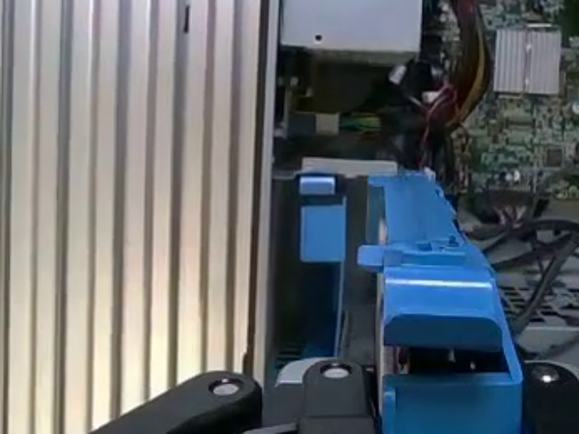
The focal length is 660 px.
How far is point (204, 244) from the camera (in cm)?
48.1
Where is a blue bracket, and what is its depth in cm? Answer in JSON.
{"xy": [453, 424], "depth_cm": 10.5}
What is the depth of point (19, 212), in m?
0.47
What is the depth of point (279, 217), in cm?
32.2
